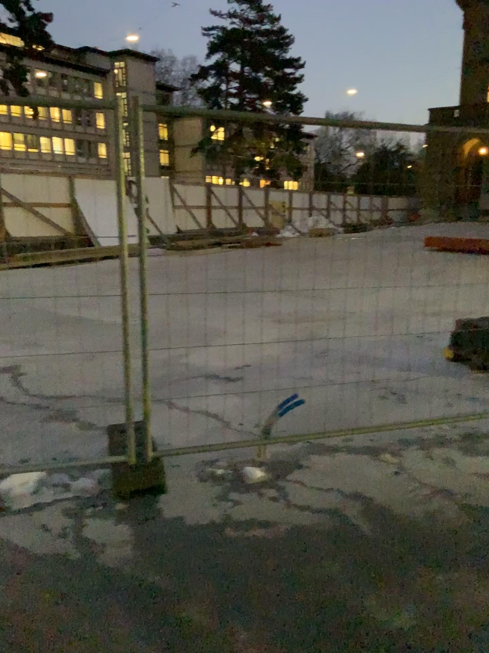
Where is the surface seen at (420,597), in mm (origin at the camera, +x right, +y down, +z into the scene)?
(707, 1109, 2156)

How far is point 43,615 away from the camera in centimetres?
201

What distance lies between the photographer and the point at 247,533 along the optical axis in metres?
2.54

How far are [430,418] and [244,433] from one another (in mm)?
1376

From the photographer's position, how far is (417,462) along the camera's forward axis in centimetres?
328

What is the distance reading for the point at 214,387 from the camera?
14.4ft

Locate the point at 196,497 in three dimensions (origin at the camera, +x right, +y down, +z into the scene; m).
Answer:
(-0.25, 0.93, 2.82)

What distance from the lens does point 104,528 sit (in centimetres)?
254

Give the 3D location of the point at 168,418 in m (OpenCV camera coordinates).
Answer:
(-0.53, 0.69, 3.78)

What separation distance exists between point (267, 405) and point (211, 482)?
3.89 ft

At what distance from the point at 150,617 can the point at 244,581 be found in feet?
1.35

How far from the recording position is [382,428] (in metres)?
3.72

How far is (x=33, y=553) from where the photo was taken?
7.72 feet

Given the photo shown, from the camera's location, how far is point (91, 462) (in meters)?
3.05

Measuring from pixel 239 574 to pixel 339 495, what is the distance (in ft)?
2.71

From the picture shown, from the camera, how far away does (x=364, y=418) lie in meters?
3.89

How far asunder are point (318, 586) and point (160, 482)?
1.07 meters
